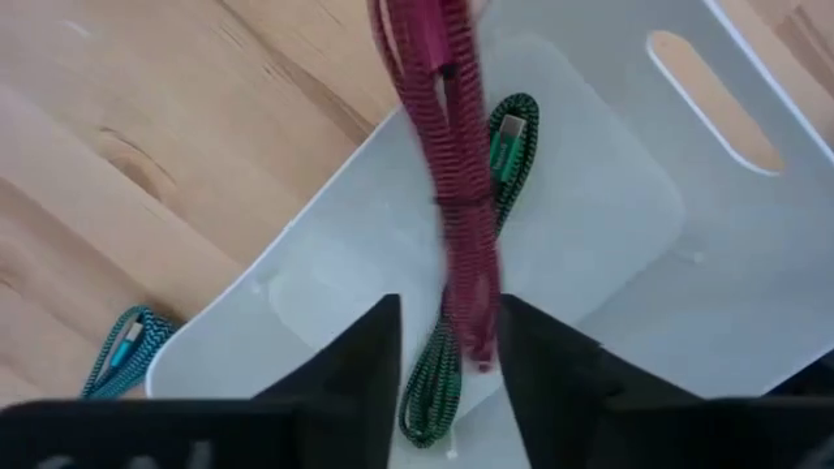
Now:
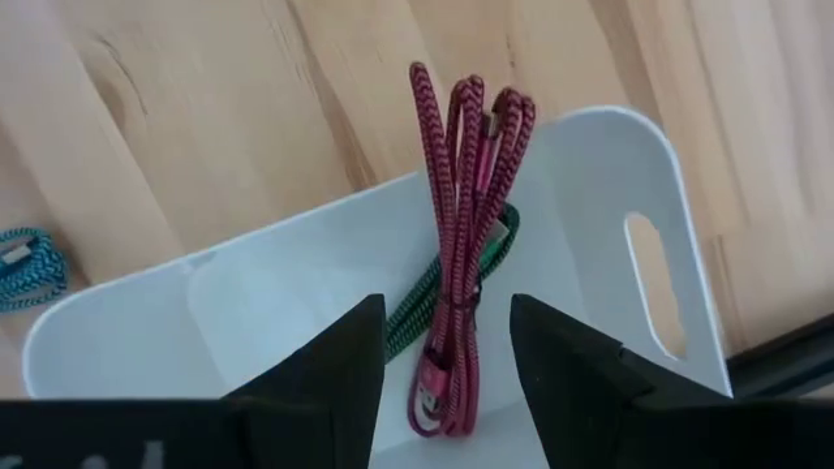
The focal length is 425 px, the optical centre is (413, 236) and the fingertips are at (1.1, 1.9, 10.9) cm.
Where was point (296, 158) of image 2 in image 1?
[302, 148]
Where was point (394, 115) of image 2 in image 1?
[370, 65]
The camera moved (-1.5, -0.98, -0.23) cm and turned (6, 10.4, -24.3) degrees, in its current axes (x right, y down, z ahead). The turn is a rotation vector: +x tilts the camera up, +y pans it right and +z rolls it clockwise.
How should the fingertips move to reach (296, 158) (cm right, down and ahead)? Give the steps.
Same point in image 1: (302, 148)
Lens distortion: small
Corrected for the turn = (302, 148) rotated by (-6, -10.4, 24.3) degrees = (260, 133)
Parallax in x = 260 − 296 = -36 px
Pixels from centre = 260 − 413 = -153 px
Depth = (focal length × move right − pixels from centre × move ahead) ÷ parallax = (425 × (-1.5) − (-153) × (-0.23)) ÷ (-36) = (-637.5 − 35.19) ÷ (-36) = -672.69 ÷ (-36) = 18.7 cm
Right of the camera = (x − centre x) × depth ÷ focal length = (296 − 413) × 18.7 ÷ 425 = -5.1 cm
Down from the camera = (y − centre y) × depth ÷ focal length = (158 − 236) × 18.7 ÷ 425 = -3.4 cm
Offset = (right, down, depth) − fingertips = (-5.1, -3.4, 18.7) − (1.1, 1.9, 10.9) = (-6.2, -5.3, 7.8) cm
Between the fingers? no
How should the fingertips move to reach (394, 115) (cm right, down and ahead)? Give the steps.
Same point in image 1: (370, 65)
Lens distortion: small
Corrected for the turn = (370, 65) rotated by (-6, -10.4, 24.3) degrees = (360, 93)
Parallax in x = 360 − 394 = -34 px
Pixels from centre = 360 − 413 = -53 px
Depth = (focal length × move right − pixels from centre × move ahead) ÷ parallax = (425 × (-1.5) − (-53) × (-0.23)) ÷ (-34) = (-637.5 − 12.19) ÷ (-34) = -649.69 ÷ (-34) = 19.1 cm
Right of the camera = (x − centre x) × depth ÷ focal length = (394 − 413) × 19.1 ÷ 425 = -0.9 cm
Down from the camera = (y − centre y) × depth ÷ focal length = (115 − 236) × 19.1 ÷ 425 = -5.4 cm
Offset = (right, down, depth) − fingertips = (-0.9, -5.4, 19.1) − (1.1, 1.9, 10.9) = (-2.0, -7.3, 8.2) cm
Between the fingers? no
